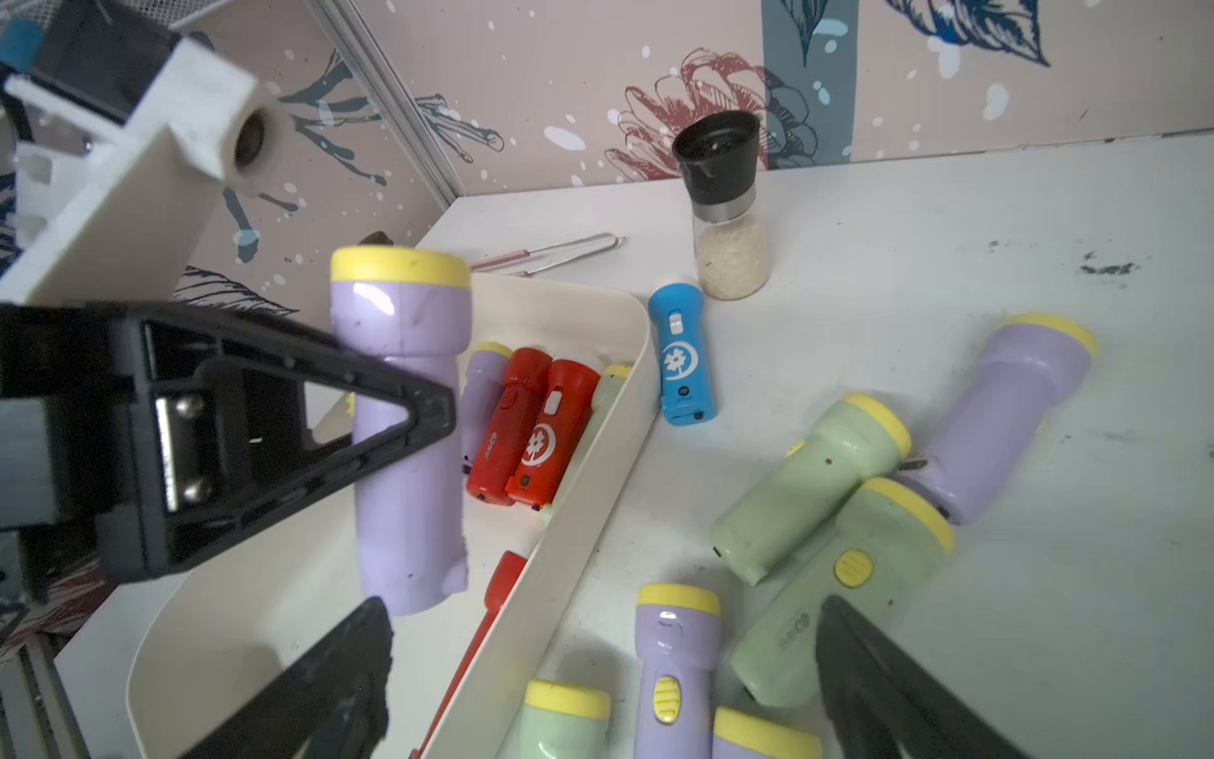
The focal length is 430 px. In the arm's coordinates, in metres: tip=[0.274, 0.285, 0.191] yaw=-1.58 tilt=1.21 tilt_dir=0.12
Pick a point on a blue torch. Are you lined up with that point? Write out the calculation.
Blue torch: pixel (681, 358)
Going straight down, the gripper lands at: (707, 706)
Error right in the image ≈ 0.011 m (as if seen from straight overhead; perspective puts the point's pixel left of the landing spot)
Error up in the image ≈ 0.199 m
Image right, in the arm's axes = (cos(yaw), sin(yaw)) = (cos(-1.58), sin(-1.58)) = (-0.009, -1.000)
Image up, in the arm's axes = (-sin(yaw), cos(yaw)) = (1.000, -0.009)
Move = error right * image right + error up * image up = 0.011 * (-0.009, -1.000) + 0.199 * (1.000, -0.009) = (0.199, -0.013) m
Target = tip + move = (0.274, 0.285) + (0.199, -0.013) = (0.473, 0.272) m
Length of the move = sqrt(0.199^2 + (-0.013)^2) = 0.199 m
Lined up (within 0.02 m)? 0.199 >= 0.02, so no
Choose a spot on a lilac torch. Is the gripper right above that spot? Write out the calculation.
Lilac torch: pixel (411, 519)
Going straight down, the gripper lands at: (707, 706)
Error right in the image ≈ -0.077 m
Error up in the image ≈ 0.037 m
Image right, in the arm's axes = (cos(yaw), sin(yaw)) = (cos(-1.58), sin(-1.58)) = (-0.009, -1.000)
Image up, in the arm's axes = (-sin(yaw), cos(yaw)) = (1.000, -0.009)
Move = error right * image right + error up * image up = -0.077 * (-0.009, -1.000) + 0.037 * (1.000, -0.009) = (0.038, 0.077) m
Target = tip + move = (0.274, 0.285) + (0.038, 0.077) = (0.312, 0.362) m
Length of the move = sqrt(0.038^2 + 0.077^2) = 0.086 m
Lined up (within 0.02 m)? 0.086 >= 0.02, so no
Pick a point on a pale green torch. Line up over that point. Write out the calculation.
Pale green torch: pixel (881, 525)
Going straight down, the gripper lands at: (707, 706)
Error right in the image ≈ 0.096 m
Error up in the image ≈ 0.063 m
Image right, in the arm's axes = (cos(yaw), sin(yaw)) = (cos(-1.58), sin(-1.58)) = (-0.009, -1.000)
Image up, in the arm's axes = (-sin(yaw), cos(yaw)) = (1.000, -0.009)
Move = error right * image right + error up * image up = 0.096 * (-0.009, -1.000) + 0.063 * (1.000, -0.009) = (0.062, -0.097) m
Target = tip + move = (0.274, 0.285) + (0.062, -0.097) = (0.336, 0.188) m
Length of the move = sqrt(0.062^2 + (-0.097)^2) = 0.115 m
Lined up to begin with (within 0.02 m)? 0.115 >= 0.02, so no
